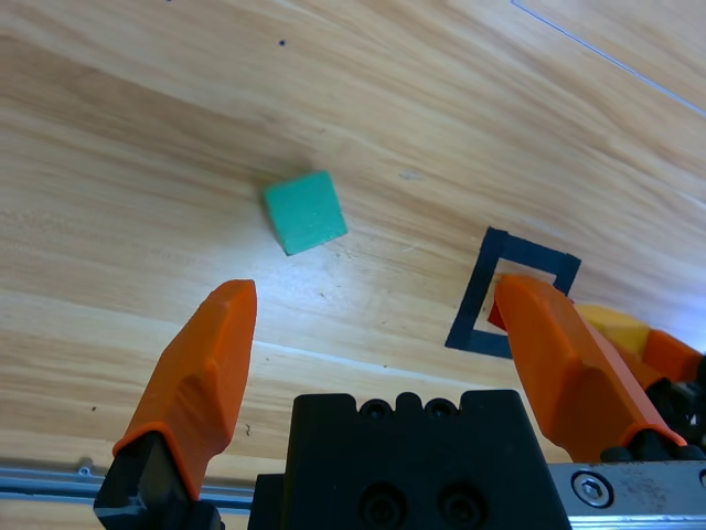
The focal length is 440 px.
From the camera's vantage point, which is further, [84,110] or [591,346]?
[84,110]

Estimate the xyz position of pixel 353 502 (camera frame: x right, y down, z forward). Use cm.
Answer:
(0.0, 3.4, 6.2)

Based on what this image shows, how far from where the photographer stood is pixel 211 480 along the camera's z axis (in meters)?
0.323

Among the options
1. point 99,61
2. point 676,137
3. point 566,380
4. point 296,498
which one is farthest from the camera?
point 676,137

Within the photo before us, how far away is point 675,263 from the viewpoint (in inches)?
16.16

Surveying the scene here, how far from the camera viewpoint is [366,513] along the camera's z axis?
0.061 m

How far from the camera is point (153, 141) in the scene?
0.860 ft

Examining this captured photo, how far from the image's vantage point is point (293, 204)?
254 mm

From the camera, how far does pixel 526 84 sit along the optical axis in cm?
32.4

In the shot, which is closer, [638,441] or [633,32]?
[638,441]

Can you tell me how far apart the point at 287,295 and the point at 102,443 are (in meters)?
0.161

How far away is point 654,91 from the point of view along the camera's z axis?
14.09 inches

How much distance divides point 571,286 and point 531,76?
18.0cm

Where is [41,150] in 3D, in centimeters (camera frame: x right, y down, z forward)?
(-17.9, -6.8, 24.7)

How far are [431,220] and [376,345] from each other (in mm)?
105

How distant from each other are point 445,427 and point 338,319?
0.832ft

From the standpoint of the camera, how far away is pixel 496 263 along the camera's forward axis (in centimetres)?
35.2

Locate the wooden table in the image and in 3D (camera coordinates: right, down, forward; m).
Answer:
(134, 145), at (-0.131, -0.074, 0.260)
